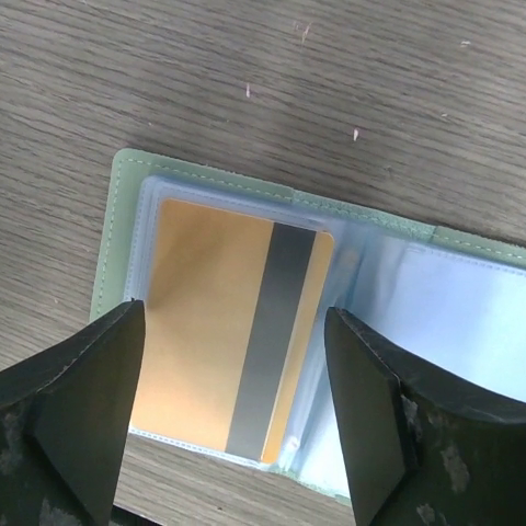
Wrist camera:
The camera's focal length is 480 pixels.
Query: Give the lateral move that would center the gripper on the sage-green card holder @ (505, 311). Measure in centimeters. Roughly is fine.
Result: right: 8
